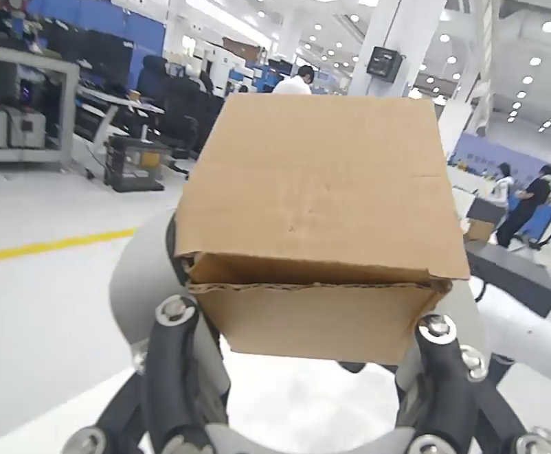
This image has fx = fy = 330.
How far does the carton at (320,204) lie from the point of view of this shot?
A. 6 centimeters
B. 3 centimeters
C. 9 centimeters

C

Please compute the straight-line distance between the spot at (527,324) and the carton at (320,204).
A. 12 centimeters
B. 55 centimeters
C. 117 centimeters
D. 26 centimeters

B

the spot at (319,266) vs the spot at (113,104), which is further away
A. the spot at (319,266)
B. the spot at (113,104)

B

